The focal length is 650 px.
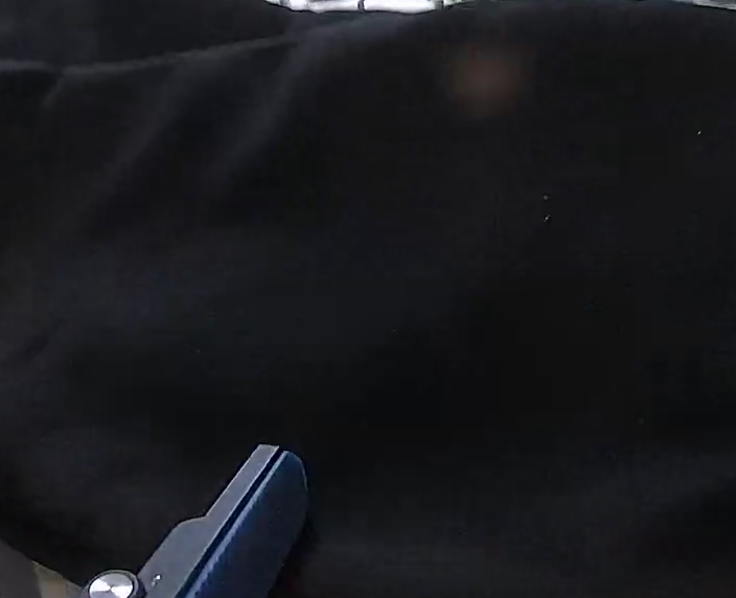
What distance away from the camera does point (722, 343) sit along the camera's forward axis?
11.1 centimetres

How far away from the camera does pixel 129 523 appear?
0.129 m

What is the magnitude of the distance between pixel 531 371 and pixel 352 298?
1.59 inches

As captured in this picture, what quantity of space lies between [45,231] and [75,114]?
0.038 metres

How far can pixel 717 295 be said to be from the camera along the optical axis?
0.115 m

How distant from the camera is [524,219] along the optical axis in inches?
5.21

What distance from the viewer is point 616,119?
0.135 meters

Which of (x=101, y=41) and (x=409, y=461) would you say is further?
(x=101, y=41)

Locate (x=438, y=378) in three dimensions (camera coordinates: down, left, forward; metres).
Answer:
(0.016, -0.014, 0.126)

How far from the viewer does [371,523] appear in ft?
0.387

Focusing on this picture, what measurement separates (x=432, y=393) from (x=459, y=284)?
0.023 metres

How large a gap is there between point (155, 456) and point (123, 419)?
0.013m

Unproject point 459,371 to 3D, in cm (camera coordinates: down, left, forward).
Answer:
(1.4, -1.8, 12.6)

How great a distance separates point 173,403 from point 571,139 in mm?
107

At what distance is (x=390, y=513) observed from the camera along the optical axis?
11.8 centimetres

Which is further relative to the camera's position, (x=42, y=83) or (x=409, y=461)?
(x=42, y=83)

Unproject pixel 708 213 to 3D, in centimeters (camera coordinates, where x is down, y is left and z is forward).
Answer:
(-1.8, -7.1, 12.2)

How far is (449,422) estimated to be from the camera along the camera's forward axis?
0.404 feet

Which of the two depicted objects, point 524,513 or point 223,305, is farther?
point 223,305

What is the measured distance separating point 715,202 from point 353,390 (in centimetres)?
8.7

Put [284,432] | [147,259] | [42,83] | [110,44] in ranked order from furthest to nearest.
1. [110,44]
2. [42,83]
3. [147,259]
4. [284,432]

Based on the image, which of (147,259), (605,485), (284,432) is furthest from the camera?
(147,259)

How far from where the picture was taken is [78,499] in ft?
0.439
